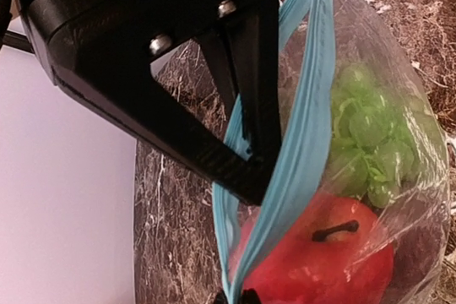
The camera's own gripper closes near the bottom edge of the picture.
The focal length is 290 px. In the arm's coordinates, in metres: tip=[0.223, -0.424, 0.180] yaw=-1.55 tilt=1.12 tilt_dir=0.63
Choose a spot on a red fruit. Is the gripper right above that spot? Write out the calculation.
Red fruit: pixel (320, 283)
Spot straight below the gripper: (279, 294)
Offset right in the picture ≈ 0.010 m
Offset up in the picture ≈ 0.003 m
Picture right, in the arm's axes = (cos(yaw), sin(yaw)) = (cos(-1.55), sin(-1.55)) = (0.021, -1.000)
Picture up, in the arm's axes = (-sin(yaw), cos(yaw)) = (1.000, 0.021)
Move = offset right × picture right + offset up × picture up = 0.010 × (0.021, -1.000) + 0.003 × (1.000, 0.021) = (0.003, -0.010) m
Goal = tip + move = (0.223, -0.424) + (0.003, -0.010) = (0.226, -0.434) m
Distance to move = √(0.003² + (-0.010)²) = 0.010 m
Lined up (within 0.02 m)? 0.010 < 0.02, so yes
